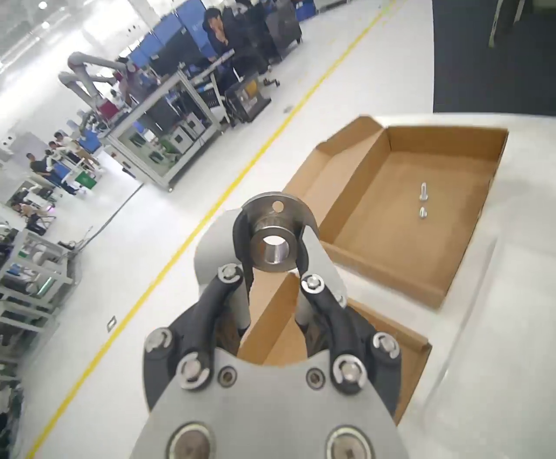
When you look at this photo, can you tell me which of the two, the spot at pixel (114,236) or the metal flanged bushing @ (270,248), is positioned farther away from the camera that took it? spot at pixel (114,236)
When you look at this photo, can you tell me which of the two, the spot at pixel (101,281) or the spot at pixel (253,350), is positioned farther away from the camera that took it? spot at pixel (101,281)
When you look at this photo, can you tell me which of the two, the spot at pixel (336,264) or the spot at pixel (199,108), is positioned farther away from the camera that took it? spot at pixel (199,108)
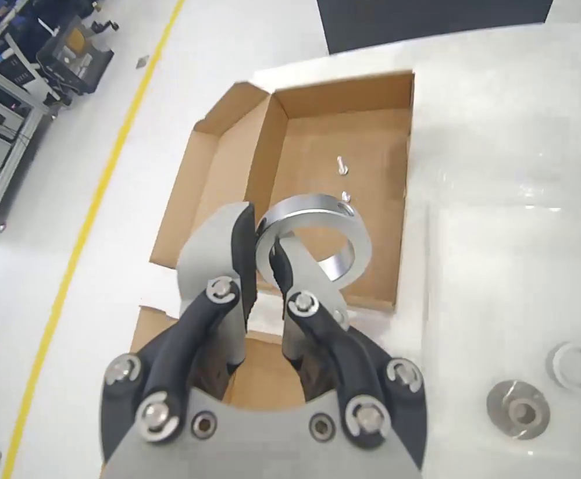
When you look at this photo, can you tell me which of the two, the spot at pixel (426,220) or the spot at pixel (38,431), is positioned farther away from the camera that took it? spot at pixel (38,431)
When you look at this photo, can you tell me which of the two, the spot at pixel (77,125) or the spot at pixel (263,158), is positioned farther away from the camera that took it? spot at pixel (77,125)
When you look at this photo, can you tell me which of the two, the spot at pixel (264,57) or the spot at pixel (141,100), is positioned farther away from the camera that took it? spot at pixel (141,100)
